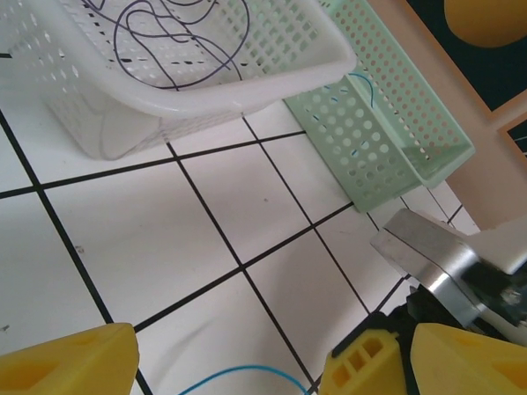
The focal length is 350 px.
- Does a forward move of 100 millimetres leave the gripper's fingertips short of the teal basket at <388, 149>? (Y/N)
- Y
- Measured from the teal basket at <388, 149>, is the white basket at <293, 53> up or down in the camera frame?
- up
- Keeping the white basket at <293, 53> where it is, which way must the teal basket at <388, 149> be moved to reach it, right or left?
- left
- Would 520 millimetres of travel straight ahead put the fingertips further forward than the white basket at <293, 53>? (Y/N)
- Y
